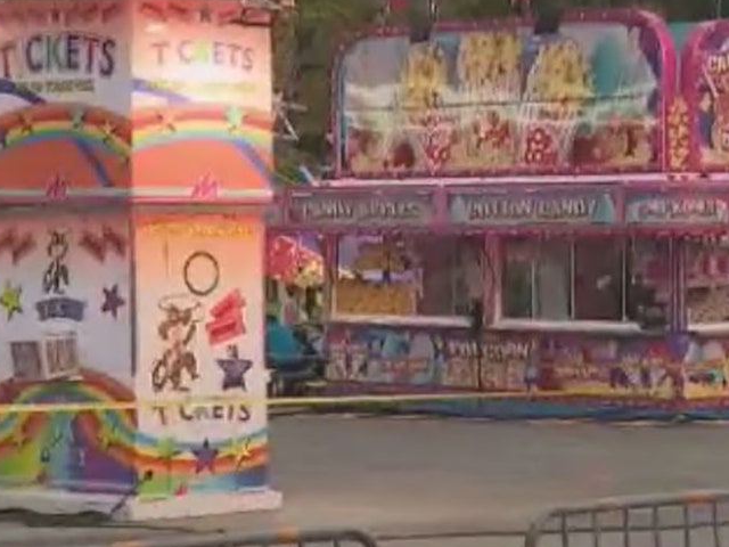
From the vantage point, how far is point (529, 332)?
96.0 feet

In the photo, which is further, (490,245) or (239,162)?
(490,245)

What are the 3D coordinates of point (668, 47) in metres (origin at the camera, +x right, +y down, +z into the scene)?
(3.57, -2.66, 28.27)

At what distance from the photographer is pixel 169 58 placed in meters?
17.2

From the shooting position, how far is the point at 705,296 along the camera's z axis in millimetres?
28427

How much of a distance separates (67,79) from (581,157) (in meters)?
12.6

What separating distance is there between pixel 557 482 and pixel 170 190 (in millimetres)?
5258

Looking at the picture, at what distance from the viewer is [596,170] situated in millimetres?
28676

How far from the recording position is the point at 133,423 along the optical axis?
1698 centimetres

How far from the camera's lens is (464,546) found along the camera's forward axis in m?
16.1

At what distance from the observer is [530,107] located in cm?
2955

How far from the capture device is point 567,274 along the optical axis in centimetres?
2922

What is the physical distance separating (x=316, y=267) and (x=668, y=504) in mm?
31737

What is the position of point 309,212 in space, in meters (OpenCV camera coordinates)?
(-0.72, -0.80, 31.63)

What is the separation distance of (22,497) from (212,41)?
3565 mm

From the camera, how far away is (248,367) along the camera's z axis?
57.9 ft

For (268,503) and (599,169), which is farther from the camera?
(599,169)

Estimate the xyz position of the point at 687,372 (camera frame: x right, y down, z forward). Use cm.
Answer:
(376, 115, 2798)

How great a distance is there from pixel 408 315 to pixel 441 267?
0.80 meters

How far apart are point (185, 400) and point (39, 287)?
1.39 metres

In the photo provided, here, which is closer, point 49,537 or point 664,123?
point 49,537
